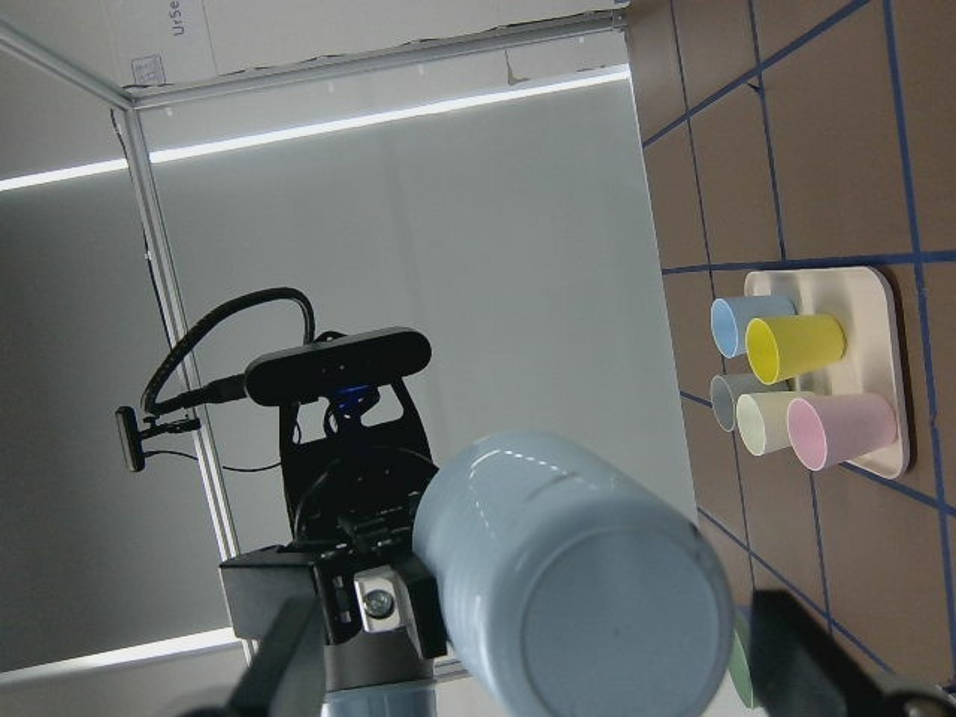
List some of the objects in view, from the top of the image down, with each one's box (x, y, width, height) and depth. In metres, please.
- white tray: [744, 267, 166, 212], 0.721 m
- yellow cup: [745, 314, 100, 70], 0.755 m
- gray cup: [710, 373, 79, 59], 0.969 m
- pink cup: [787, 393, 111, 78], 0.692 m

